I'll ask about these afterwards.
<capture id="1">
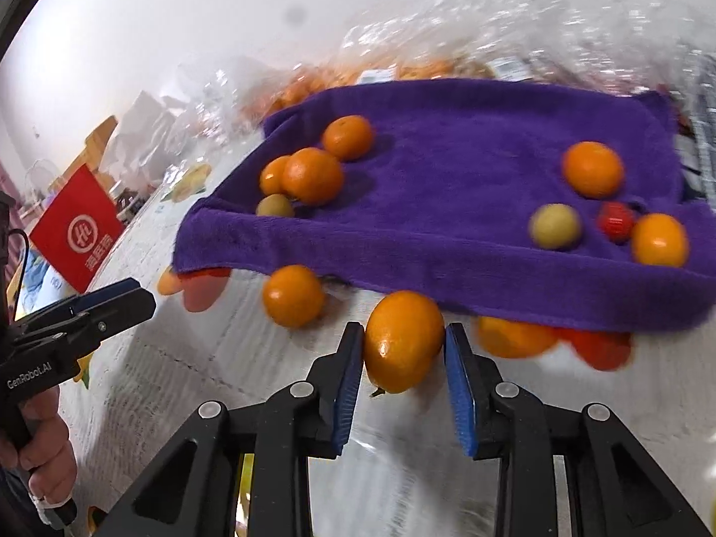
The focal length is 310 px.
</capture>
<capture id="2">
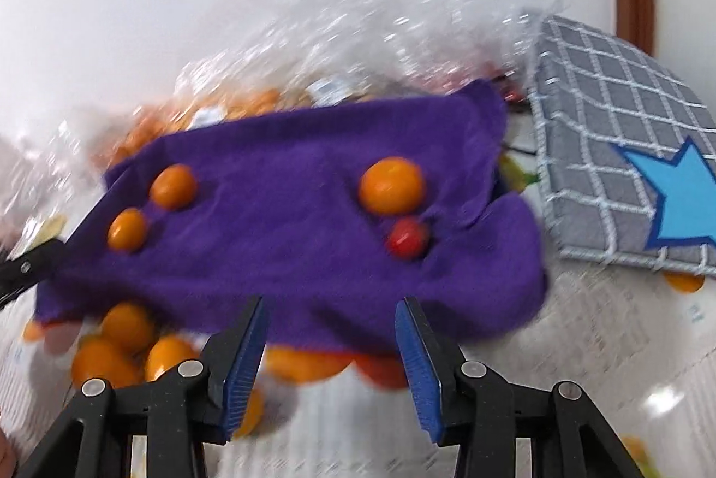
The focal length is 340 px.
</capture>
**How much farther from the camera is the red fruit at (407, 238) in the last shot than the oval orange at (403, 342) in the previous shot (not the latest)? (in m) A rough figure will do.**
0.07

